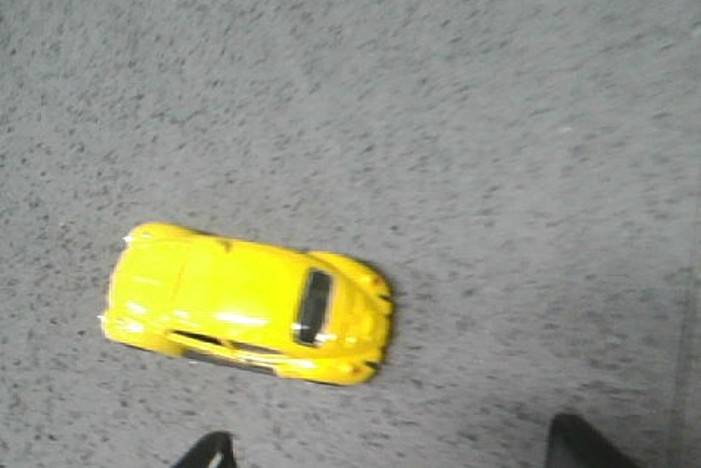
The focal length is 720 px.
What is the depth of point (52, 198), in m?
0.310
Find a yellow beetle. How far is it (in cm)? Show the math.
Pixel: (198, 296)
Opposite edges: (110, 279), (388, 329)
Span in pixels = √((388 − 110)² + (329 − 279)²) = 282 px
True span ≈ 10.1 cm
Distance = focal length × true span / span in pixels = 720 × 10.1 / 282 = 25.8 cm
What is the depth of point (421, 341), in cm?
26.7
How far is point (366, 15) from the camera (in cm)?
31.3
